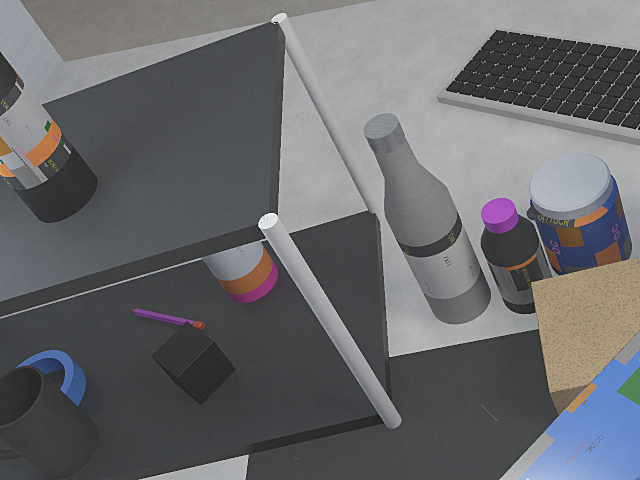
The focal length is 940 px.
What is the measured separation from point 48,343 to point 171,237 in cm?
45.4

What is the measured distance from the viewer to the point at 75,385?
3.284 ft

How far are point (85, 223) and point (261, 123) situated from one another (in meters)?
0.163

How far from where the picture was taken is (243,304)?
100.8 cm

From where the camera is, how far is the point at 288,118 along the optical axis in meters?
1.235

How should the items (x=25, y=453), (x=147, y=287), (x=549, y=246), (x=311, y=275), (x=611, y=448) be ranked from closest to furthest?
(x=611, y=448)
(x=311, y=275)
(x=549, y=246)
(x=25, y=453)
(x=147, y=287)

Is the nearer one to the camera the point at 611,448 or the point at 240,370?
the point at 611,448

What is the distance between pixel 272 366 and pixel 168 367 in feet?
0.333

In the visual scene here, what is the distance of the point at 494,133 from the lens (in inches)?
41.67

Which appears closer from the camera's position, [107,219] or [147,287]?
[107,219]

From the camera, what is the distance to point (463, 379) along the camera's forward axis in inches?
33.56

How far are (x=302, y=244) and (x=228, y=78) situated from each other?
10.38 inches

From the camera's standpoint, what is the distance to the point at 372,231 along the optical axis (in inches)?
39.58

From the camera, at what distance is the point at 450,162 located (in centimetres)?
105.5

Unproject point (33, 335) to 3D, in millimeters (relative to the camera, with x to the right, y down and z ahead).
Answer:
(-338, 113, 1112)

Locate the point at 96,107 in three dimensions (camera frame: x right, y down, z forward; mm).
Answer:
(-209, -124, 881)

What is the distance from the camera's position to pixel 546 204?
0.815 meters
